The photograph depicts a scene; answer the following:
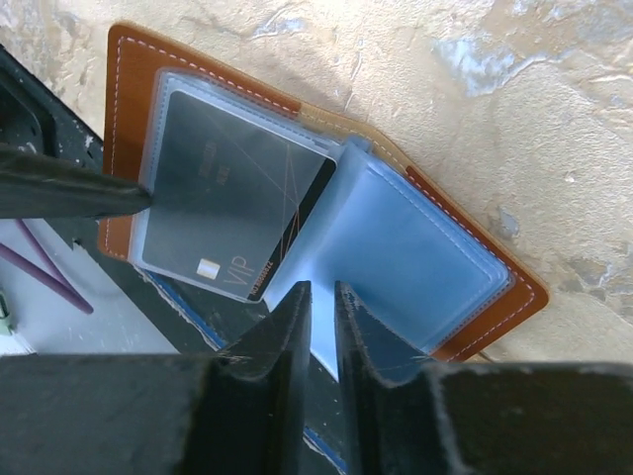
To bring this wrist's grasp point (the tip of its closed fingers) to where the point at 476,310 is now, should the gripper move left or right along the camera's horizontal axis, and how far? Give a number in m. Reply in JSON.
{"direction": "right", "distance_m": 0.049}

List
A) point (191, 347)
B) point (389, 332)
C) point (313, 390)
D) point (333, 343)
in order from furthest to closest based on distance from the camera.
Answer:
point (191, 347), point (313, 390), point (333, 343), point (389, 332)

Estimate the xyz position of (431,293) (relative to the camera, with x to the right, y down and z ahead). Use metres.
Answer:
(0.035, 0.016, 0.127)

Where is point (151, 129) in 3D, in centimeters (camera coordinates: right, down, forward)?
(-5.5, -3.6, 12.2)

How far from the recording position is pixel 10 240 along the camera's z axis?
410 mm

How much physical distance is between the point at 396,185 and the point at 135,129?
85 millimetres

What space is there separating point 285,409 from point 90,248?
0.291 m

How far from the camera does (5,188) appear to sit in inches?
3.50

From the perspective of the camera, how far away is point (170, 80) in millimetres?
110

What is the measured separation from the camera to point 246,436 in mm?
53

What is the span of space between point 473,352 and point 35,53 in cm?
30.0

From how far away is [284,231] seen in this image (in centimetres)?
14.5

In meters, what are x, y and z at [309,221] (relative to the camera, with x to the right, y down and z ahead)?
(-0.006, -0.008, 0.142)

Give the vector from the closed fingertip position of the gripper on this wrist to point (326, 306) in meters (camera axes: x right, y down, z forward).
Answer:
(0.002, 0.007, 0.006)

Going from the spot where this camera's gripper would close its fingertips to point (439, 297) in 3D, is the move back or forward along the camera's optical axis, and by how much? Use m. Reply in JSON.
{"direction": "back", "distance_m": 0.023}

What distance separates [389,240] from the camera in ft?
0.420

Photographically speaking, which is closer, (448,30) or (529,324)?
(448,30)

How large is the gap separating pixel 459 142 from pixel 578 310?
2.43 inches

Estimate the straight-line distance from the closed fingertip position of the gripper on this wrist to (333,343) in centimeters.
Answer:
2.9

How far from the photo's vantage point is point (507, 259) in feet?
0.376

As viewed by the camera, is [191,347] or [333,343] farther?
[191,347]

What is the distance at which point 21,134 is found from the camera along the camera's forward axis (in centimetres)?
27.6

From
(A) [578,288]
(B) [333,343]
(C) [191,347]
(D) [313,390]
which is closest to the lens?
(A) [578,288]

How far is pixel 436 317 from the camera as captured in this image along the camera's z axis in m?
0.129

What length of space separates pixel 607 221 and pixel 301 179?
8.8cm

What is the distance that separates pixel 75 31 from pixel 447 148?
0.689ft

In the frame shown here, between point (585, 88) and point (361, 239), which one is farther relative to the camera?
point (361, 239)
